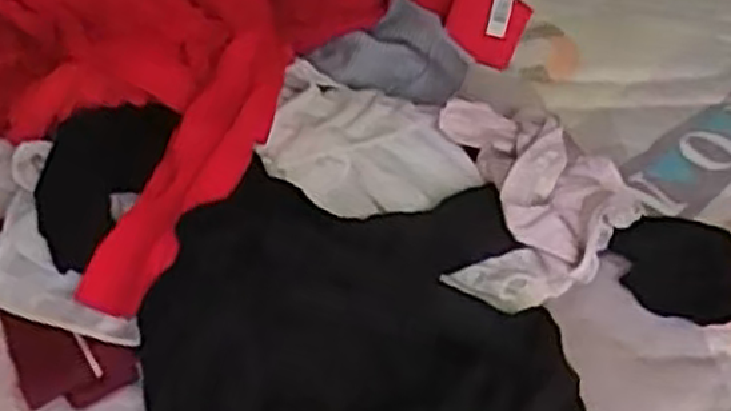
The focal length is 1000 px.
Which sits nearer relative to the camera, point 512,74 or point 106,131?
point 106,131

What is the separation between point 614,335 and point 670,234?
0.096 meters

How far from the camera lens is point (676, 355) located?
0.654m

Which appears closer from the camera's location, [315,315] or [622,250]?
[315,315]

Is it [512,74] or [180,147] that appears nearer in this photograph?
[180,147]

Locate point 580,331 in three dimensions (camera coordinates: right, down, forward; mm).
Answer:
(145, 84, 666)

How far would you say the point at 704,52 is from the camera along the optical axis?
3.026ft

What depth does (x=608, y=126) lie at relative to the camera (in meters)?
0.847

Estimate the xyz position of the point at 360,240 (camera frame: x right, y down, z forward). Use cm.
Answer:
(-0.3, 2.3, 65.9)

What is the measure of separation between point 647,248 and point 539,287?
94 mm

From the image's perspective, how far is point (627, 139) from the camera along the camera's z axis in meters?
0.836

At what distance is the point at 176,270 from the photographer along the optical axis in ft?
1.987

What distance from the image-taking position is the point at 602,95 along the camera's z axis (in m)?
0.880

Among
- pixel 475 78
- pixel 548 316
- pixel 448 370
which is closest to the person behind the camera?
pixel 448 370

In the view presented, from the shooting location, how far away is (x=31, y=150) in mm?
721

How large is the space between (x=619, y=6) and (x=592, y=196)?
37.0 centimetres

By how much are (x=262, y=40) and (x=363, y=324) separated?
27.3 cm

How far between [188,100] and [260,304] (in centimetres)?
16.0

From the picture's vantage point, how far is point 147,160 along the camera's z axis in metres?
0.679

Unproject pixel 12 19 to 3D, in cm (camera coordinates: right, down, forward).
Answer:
(-29.4, -15.6, 85.4)

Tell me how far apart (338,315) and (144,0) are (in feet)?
1.111

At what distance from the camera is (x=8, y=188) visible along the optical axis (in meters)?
0.744

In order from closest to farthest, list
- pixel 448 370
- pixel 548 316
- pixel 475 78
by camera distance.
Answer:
pixel 448 370 → pixel 548 316 → pixel 475 78
